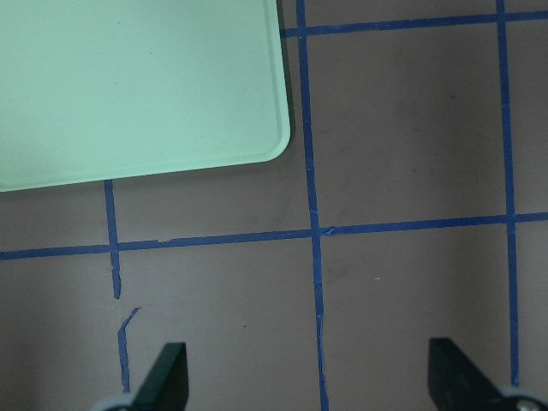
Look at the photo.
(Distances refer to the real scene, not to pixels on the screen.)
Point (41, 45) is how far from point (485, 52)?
about 52.4 cm

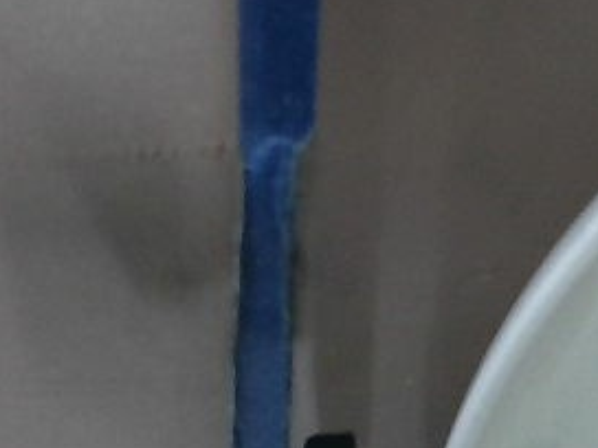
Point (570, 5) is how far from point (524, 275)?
about 4.1 cm

